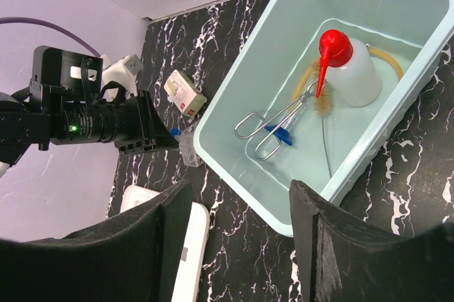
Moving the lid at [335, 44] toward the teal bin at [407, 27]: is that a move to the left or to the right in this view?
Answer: right
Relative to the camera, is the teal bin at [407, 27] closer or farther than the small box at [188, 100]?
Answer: closer
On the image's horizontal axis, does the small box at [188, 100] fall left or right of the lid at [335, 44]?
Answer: left
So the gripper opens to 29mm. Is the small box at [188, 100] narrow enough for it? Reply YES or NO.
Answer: NO
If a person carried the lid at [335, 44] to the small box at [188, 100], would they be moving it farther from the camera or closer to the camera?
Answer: farther
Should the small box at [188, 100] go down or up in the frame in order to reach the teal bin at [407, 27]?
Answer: up
